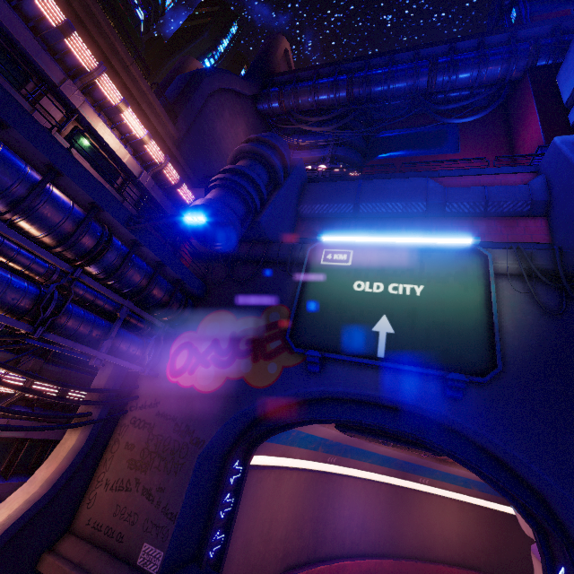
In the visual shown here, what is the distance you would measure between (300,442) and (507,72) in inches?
1467

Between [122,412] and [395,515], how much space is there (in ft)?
107

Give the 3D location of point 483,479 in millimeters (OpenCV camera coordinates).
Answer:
(8478, 8285, 12359)

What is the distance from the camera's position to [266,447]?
703 inches

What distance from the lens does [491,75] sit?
2702 centimetres

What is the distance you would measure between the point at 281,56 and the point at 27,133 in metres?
41.8

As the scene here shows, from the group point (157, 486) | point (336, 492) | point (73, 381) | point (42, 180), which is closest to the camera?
point (42, 180)

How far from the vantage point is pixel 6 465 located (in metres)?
12.4

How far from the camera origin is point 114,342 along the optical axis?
38.7ft

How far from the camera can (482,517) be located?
35.5 meters

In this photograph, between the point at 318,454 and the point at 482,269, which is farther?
the point at 318,454

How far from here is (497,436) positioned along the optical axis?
9289 millimetres

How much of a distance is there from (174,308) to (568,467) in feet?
50.6

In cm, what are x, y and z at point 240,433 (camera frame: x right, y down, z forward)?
(-220, 697, 1365)

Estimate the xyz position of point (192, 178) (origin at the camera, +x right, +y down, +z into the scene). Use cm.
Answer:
(-767, -883, 2325)

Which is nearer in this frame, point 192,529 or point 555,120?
point 192,529

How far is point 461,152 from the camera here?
2939 centimetres

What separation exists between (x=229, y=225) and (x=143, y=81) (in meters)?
14.3

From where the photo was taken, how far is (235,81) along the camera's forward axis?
29266 millimetres

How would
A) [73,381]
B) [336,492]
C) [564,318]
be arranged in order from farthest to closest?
[336,492]
[73,381]
[564,318]

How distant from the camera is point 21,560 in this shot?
9992mm

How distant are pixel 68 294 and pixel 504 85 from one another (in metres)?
40.3
